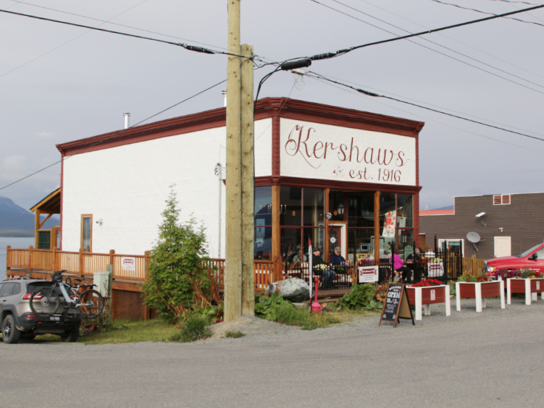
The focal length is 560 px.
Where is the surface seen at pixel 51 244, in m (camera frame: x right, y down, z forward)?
(-11.73, 2.17, 29.29)

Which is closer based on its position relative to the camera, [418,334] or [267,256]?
[418,334]

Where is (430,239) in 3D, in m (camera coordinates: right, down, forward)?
(12.98, 2.88, 46.02)

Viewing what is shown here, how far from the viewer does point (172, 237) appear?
627 inches

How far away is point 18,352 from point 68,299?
2.13 metres

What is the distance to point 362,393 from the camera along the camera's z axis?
6.93 metres

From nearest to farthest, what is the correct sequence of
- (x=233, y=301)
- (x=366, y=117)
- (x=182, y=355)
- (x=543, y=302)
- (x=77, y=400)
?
1. (x=77, y=400)
2. (x=182, y=355)
3. (x=233, y=301)
4. (x=543, y=302)
5. (x=366, y=117)

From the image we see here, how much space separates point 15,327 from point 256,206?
873cm

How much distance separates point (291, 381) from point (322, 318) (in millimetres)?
6857

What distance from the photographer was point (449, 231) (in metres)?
43.6

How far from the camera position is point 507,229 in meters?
39.9

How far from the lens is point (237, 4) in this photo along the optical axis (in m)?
13.8

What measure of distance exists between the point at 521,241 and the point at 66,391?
37654 millimetres

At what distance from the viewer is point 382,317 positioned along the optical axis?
1355 cm

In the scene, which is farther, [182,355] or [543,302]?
[543,302]

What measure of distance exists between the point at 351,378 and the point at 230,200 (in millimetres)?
6610

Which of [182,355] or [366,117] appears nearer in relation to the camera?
[182,355]

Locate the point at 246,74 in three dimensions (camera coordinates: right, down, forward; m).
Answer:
(-0.65, -3.24, 13.86)

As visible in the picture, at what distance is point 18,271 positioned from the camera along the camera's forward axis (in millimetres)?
26957

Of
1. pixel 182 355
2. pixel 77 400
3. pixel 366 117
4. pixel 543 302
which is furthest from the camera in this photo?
pixel 366 117

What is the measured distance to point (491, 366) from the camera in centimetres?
846

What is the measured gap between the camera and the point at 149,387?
738 cm

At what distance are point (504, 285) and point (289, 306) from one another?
24.0 feet
